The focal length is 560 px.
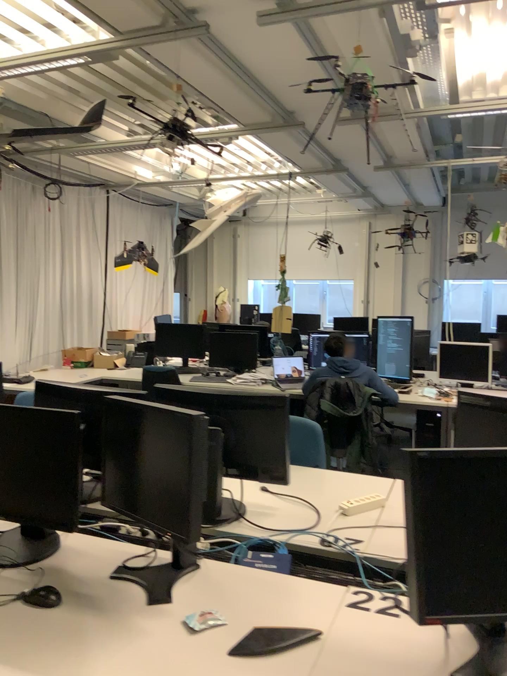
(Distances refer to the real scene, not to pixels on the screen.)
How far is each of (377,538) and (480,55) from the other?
10.5 feet

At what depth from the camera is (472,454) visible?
1.27 m

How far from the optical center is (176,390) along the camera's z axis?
7.41 feet

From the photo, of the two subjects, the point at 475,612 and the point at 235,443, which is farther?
the point at 235,443

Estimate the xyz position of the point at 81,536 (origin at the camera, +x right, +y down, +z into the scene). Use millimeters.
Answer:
(-582, 701, 1916)

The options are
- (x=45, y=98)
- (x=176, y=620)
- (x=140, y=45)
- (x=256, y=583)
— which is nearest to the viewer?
(x=176, y=620)

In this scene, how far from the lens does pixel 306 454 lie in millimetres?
2738

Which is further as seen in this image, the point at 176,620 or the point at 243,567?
the point at 243,567

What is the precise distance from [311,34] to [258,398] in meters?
1.92

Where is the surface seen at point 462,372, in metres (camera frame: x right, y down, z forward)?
(1.81, 0.36, 4.84)

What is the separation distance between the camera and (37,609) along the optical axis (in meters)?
1.48

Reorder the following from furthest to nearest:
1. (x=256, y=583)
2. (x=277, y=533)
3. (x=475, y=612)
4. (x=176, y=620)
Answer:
1. (x=277, y=533)
2. (x=256, y=583)
3. (x=176, y=620)
4. (x=475, y=612)

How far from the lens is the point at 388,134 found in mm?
4363

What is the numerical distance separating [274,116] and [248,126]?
29 centimetres

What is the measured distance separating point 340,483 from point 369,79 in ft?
5.71

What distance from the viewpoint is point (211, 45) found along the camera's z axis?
2.98 metres

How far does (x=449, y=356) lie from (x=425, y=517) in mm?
3920

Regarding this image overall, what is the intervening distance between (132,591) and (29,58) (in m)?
2.91

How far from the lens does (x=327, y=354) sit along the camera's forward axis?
445cm

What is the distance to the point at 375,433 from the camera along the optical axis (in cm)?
456

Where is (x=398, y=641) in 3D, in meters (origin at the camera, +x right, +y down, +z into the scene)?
(0.35, 0.75, 1.35)

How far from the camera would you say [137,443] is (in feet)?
5.39
